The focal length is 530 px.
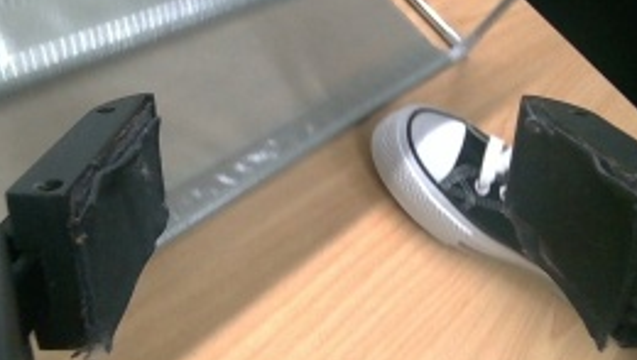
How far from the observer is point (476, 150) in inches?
13.98

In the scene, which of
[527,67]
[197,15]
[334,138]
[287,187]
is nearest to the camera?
[197,15]

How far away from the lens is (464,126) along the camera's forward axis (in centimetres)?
36.6

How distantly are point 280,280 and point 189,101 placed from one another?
5.13 inches

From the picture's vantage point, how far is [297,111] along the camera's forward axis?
37.7cm

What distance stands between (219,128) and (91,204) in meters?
0.276

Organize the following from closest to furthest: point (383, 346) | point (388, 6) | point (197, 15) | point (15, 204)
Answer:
point (15, 204)
point (197, 15)
point (383, 346)
point (388, 6)

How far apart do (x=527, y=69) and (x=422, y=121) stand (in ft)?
0.693

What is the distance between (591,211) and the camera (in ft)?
0.277

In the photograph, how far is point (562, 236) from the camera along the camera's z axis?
0.093 metres

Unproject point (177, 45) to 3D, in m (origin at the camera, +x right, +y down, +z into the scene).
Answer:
(-0.099, -0.095, 0.364)

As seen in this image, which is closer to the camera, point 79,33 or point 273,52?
point 79,33

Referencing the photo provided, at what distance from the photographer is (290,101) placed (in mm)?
379

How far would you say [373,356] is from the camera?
1.048ft

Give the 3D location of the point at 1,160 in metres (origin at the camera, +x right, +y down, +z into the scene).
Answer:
(-0.174, -0.011, 0.285)

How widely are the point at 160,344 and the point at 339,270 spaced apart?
11.4 cm

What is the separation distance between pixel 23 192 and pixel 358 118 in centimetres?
33.3

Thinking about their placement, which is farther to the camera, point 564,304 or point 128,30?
point 564,304

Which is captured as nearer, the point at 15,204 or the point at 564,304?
the point at 15,204

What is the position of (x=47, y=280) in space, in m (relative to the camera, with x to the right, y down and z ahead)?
(-0.038, 0.014, 0.074)

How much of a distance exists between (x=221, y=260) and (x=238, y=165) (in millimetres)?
63

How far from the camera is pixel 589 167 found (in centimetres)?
8.4

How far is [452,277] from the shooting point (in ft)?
1.196
